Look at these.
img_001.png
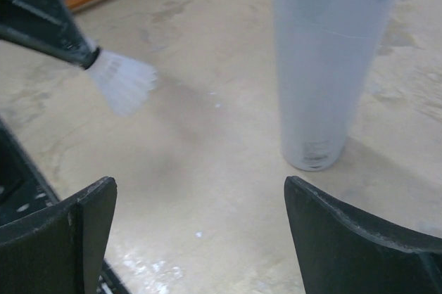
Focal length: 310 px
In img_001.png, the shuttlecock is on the left.
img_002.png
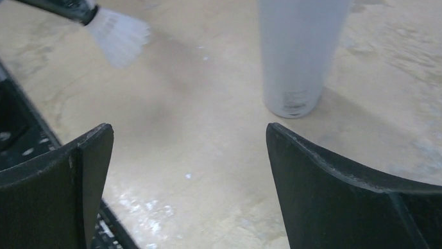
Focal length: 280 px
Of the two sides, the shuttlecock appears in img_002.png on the left.
